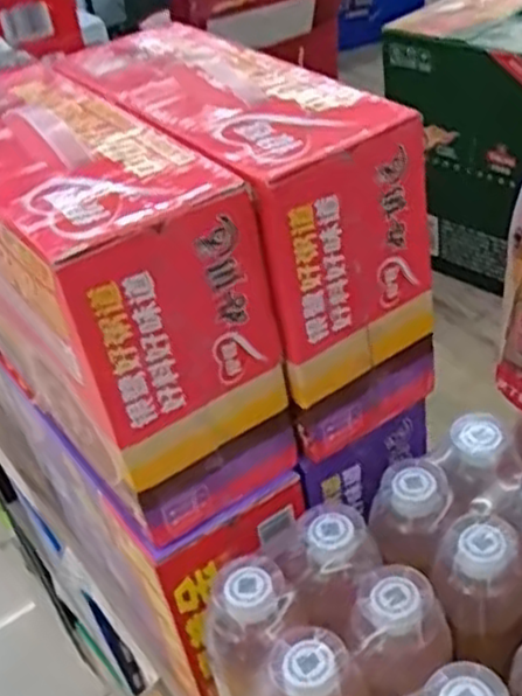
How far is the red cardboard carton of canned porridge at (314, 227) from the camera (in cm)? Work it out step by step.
Opposite edges: (166, 23), (402, 351)
Physical size ≈ 27.1 cm
Apparent size = √((402 - 166)² + (351 - 23)²) = 404 px
Focal length ≈ 840 px
Depth = focal length · physical size / apparent size = 840 · 27.1 / 404 = 56.3 cm
